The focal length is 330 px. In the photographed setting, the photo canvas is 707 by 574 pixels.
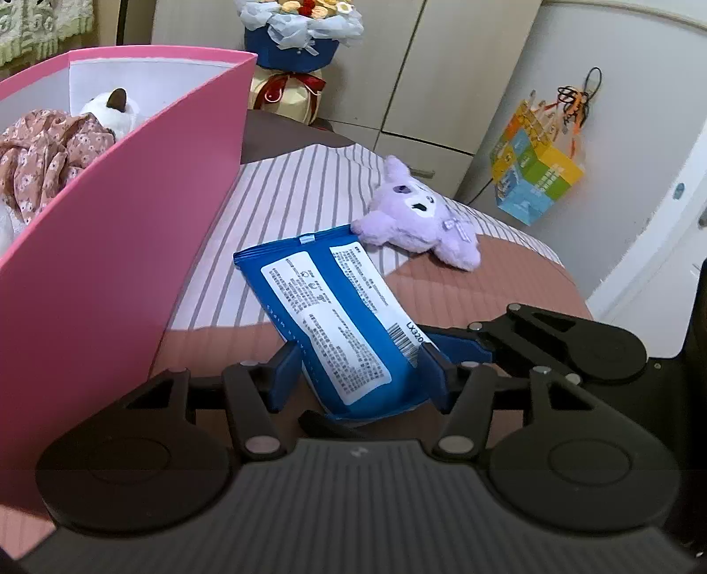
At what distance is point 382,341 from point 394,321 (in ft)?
0.049

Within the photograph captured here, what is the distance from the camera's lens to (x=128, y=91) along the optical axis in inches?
8.02

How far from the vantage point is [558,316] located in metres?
0.147

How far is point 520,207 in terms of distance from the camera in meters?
0.664

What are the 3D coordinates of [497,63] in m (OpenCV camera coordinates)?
(0.422, -0.627, 0.779)

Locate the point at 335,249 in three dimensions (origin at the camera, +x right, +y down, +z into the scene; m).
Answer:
(-0.013, -0.014, 0.194)

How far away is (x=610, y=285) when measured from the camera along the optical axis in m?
0.518

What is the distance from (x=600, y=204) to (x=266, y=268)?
0.660 m

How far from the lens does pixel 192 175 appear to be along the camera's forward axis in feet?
0.489

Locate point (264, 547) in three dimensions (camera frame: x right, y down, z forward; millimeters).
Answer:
(-14, 40, 34)

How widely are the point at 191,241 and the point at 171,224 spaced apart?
40 millimetres

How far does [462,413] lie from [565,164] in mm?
672

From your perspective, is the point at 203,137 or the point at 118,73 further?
the point at 118,73

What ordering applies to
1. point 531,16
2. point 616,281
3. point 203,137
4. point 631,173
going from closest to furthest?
point 203,137 < point 631,173 < point 616,281 < point 531,16

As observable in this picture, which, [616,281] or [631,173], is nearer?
[631,173]

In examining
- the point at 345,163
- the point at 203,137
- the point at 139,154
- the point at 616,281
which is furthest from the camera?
the point at 616,281

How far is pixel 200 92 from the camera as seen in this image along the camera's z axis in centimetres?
12.3

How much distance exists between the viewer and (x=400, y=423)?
0.155m

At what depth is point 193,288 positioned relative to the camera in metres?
0.175

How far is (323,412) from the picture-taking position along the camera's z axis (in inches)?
5.77

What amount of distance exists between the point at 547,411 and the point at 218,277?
18.0 centimetres

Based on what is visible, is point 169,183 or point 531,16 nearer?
point 169,183

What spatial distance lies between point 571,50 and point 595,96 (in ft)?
0.665
